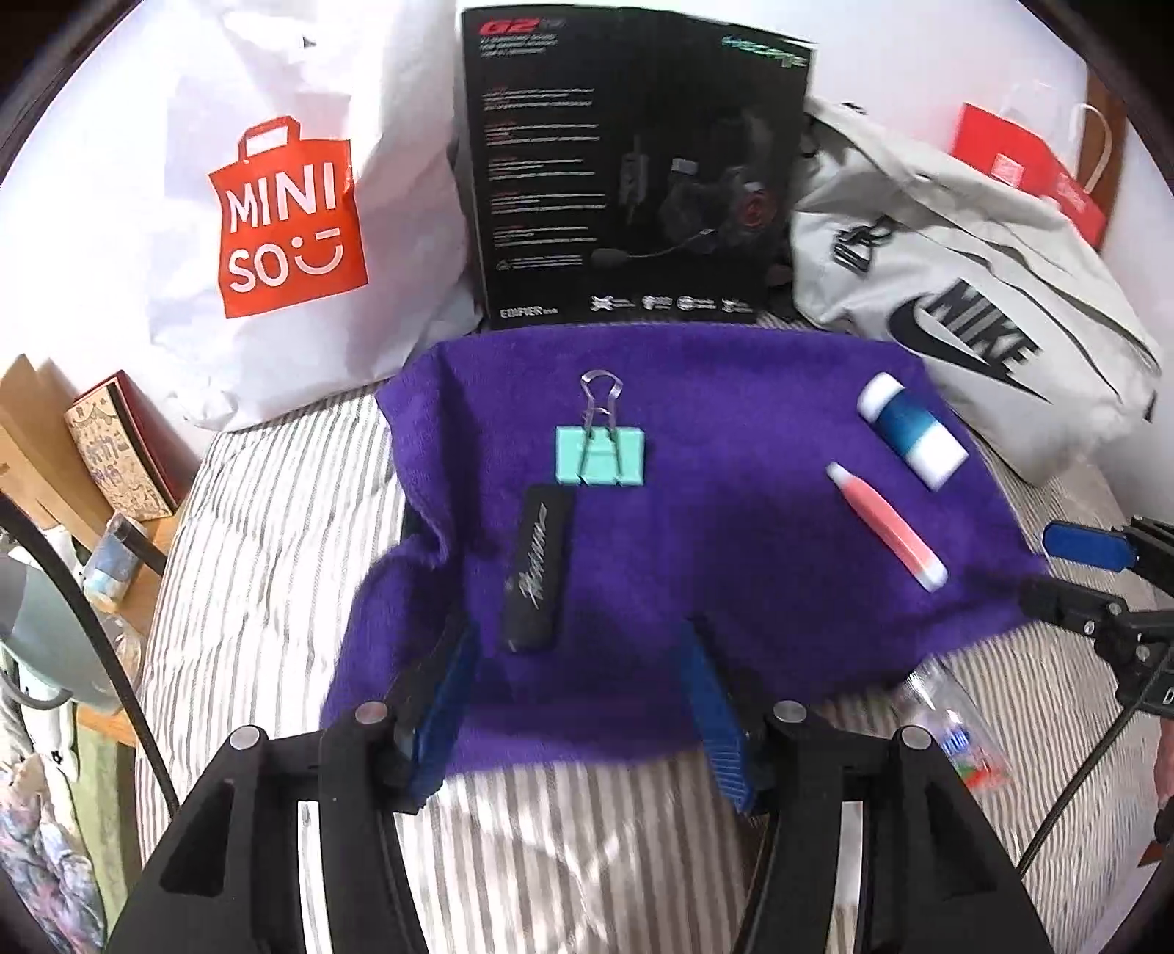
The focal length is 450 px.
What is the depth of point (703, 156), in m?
0.206
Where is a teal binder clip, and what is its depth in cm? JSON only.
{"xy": [600, 456], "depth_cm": 21.7}
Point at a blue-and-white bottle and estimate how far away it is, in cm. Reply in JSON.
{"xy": [910, 430], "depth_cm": 21.6}
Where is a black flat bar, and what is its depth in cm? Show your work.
Position in the image: (536, 569)
Endpoints: (512, 564), (566, 572)
Span in pixels = √((566 − 512)² + (572 − 564)²) = 55 px
Actual span ≈ 2.3 cm
Depth = focal length × actual span / span in pixels = 450 × 2.3 / 55 = 18.8 cm
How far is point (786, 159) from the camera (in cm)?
20.4
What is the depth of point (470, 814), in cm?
14.2
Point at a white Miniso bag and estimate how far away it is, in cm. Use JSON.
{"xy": [287, 213], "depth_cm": 14.2}
